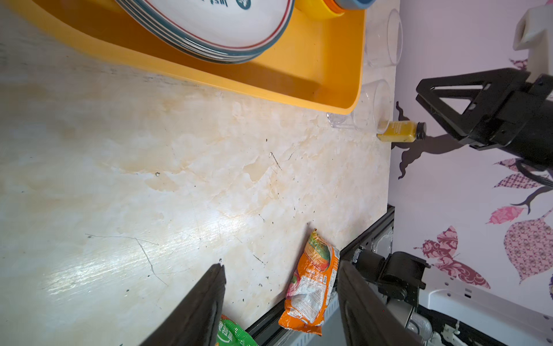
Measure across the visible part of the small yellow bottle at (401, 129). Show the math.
Real span ~ 5.3 cm
Edges: (401, 121), (402, 142)
Span in the image = sqrt((402 - 401)**2 + (142 - 121)**2) = 21 px
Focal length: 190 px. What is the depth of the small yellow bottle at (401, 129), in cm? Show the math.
Depth = focal length * real span / span in the image = 190 * 5.3 / 21 = 48.0 cm
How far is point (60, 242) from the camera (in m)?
0.147
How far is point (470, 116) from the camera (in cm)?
21.3
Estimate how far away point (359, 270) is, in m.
0.473
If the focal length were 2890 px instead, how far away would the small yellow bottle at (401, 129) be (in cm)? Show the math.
Depth = focal length * real span / span in the image = 2890 * 5.3 / 21 = 729.4 cm
